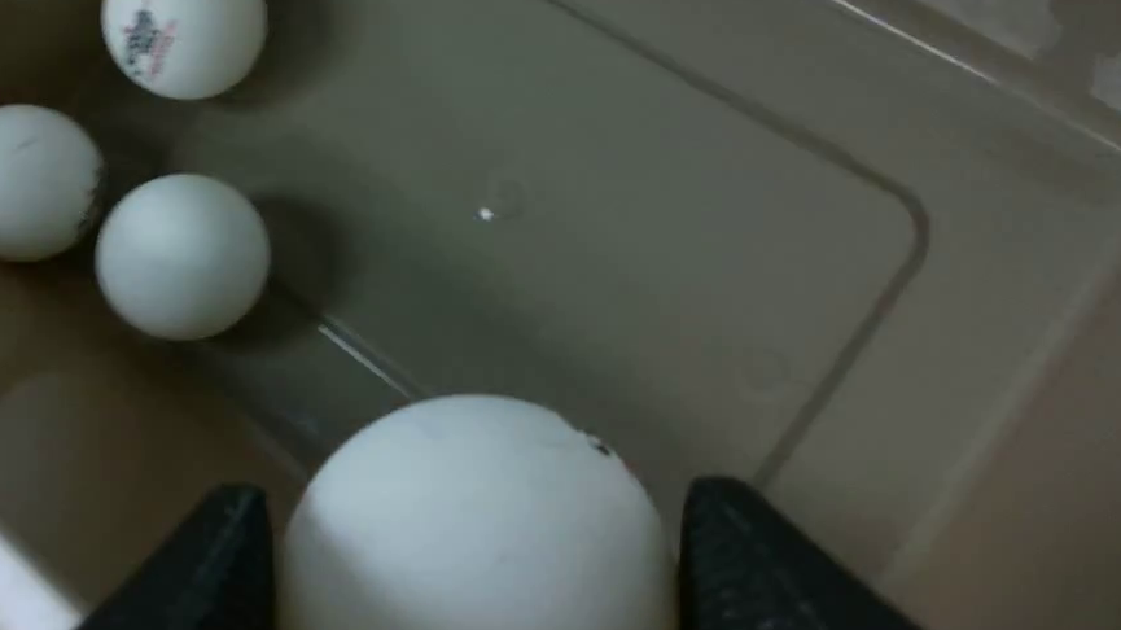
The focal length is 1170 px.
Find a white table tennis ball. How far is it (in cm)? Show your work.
Pixel: (477, 571)
Opposite edges: (284, 552), (669, 552)
Size in pixels = 669 − 284 = 385 px
Physical size ≈ 3.4 cm
Depth = focal length × physical size / size in pixels = 1170 × 3.4 / 385 = 10.3 cm
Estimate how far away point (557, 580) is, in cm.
9.7
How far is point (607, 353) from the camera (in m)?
0.267
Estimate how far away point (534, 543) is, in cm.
9.8
